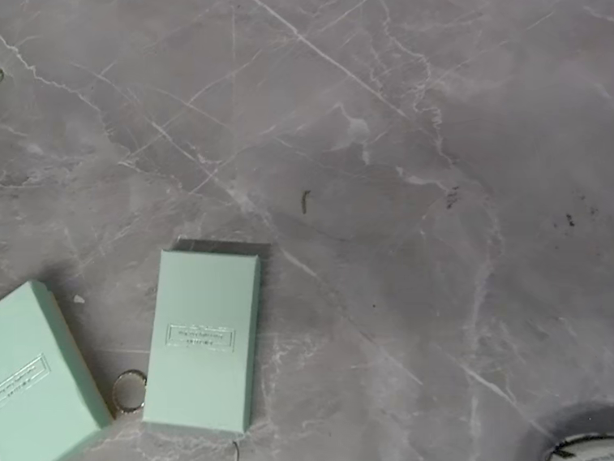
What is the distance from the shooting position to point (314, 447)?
0.269 metres

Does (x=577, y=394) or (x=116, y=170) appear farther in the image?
(x=116, y=170)

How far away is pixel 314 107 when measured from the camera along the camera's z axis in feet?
1.013

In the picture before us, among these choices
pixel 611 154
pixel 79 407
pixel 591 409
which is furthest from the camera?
pixel 611 154

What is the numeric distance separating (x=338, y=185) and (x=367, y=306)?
61 millimetres

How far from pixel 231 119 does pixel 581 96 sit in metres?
0.181

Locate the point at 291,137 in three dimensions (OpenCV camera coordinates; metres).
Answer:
(-0.010, -0.048, 0.305)

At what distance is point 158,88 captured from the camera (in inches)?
12.33

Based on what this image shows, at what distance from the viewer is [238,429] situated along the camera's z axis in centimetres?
25.5

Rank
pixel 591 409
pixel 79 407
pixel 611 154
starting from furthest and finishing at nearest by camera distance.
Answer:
pixel 611 154 > pixel 591 409 > pixel 79 407

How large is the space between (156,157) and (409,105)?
14.1 cm

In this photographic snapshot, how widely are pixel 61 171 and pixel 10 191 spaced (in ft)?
0.107

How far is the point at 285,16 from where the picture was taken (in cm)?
32.2

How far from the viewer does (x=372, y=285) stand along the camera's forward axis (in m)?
0.286

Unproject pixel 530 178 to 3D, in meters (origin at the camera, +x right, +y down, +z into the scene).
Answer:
(0.109, -0.025, 0.299)

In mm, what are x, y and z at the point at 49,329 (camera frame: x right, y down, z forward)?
(-126, 45, 253)

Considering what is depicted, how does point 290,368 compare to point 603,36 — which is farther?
point 603,36

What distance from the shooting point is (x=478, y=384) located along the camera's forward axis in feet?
0.903

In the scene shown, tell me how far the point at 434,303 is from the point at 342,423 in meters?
0.070

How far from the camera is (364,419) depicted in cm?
27.2

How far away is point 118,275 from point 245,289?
7.5cm

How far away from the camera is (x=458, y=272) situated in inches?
11.32
